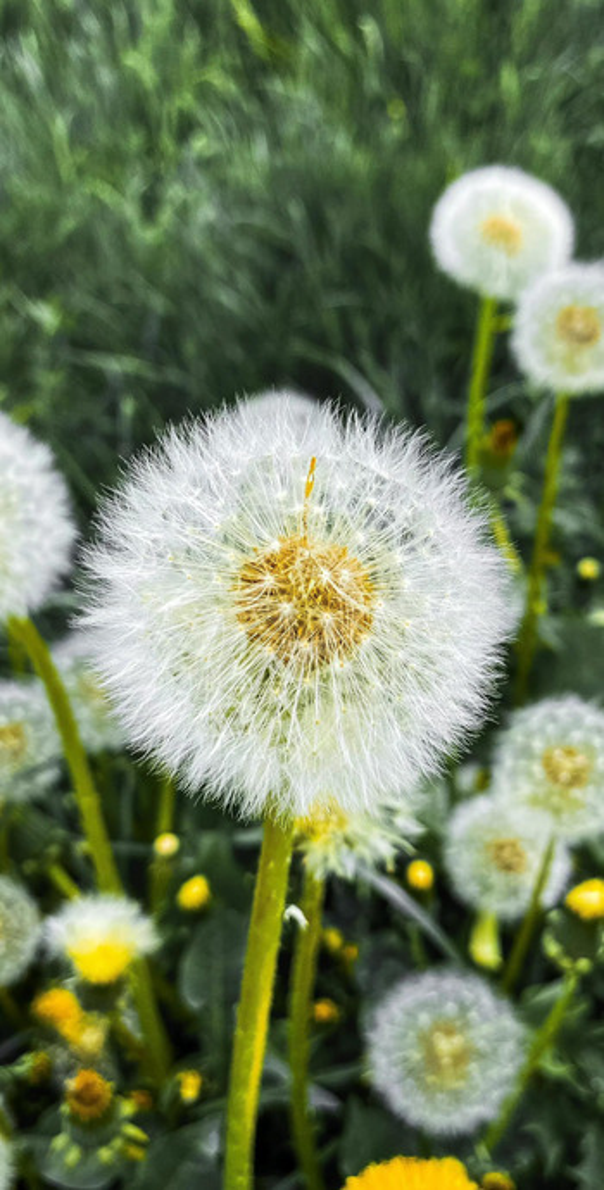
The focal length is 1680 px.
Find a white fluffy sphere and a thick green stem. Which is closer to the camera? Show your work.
White fluffy sphere: at (297, 611), depth ≈ 20.7 cm
Thick green stem: at (92, 828), depth ≈ 28.7 cm
Comparison: 20.7 < 28.7
Closer: white fluffy sphere
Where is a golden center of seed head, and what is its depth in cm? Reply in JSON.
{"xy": [304, 597], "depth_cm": 20.8}
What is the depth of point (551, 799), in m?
0.289
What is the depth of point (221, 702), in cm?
20.8
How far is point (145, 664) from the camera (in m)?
0.215
